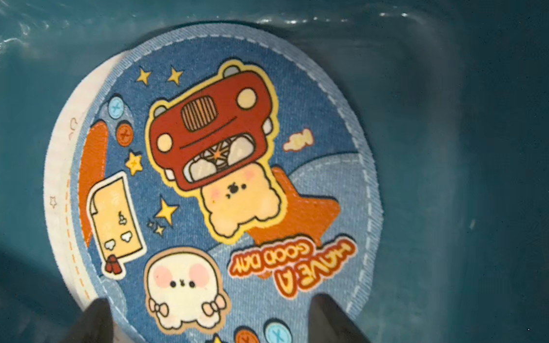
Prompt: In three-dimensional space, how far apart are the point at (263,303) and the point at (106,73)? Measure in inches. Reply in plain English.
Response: approx 6.0 inches

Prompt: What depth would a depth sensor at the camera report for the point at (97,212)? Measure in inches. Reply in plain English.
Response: About 7.5 inches.

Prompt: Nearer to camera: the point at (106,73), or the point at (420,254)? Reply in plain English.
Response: The point at (420,254).

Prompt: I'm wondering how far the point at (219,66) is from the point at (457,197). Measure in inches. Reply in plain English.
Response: Around 4.5 inches.

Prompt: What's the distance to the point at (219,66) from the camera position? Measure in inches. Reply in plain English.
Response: Roughly 6.4 inches from the viewpoint.

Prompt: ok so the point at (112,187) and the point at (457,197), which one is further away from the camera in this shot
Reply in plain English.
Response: I'd go with the point at (112,187).

